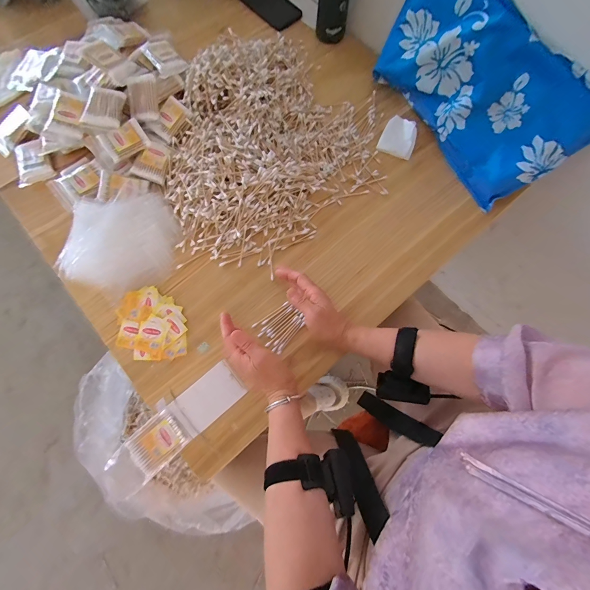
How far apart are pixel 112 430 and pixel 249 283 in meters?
0.57

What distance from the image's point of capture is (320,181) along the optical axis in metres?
0.53

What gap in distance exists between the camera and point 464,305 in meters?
0.88

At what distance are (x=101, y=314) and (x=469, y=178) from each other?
2.167 ft

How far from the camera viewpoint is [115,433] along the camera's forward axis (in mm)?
739

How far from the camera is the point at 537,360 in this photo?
0.937 feet

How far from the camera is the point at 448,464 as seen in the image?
0.882 ft

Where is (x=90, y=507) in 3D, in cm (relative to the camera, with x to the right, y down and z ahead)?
(-60.7, 63.2, 87.3)

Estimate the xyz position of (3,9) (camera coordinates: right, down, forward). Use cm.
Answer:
(-64.3, -63.0, 65.0)

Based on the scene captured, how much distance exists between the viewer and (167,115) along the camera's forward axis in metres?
0.53

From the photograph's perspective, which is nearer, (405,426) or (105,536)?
(405,426)

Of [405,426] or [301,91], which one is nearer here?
[405,426]

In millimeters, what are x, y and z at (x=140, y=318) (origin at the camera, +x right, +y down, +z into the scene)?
(-241, 37, 460)

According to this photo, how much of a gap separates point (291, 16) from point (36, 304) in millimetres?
1206

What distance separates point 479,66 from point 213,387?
25.11 inches

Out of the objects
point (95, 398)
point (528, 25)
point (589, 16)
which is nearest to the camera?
point (589, 16)

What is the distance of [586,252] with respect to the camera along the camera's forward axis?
0.58 metres

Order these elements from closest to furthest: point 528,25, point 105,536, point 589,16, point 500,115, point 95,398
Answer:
point 589,16, point 528,25, point 500,115, point 95,398, point 105,536

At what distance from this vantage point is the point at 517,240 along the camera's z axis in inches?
26.08

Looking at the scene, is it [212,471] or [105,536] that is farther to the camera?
[105,536]

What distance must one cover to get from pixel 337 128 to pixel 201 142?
0.25 m

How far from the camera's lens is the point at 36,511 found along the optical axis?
34.45 inches

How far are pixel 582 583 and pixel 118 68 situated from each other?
0.79m
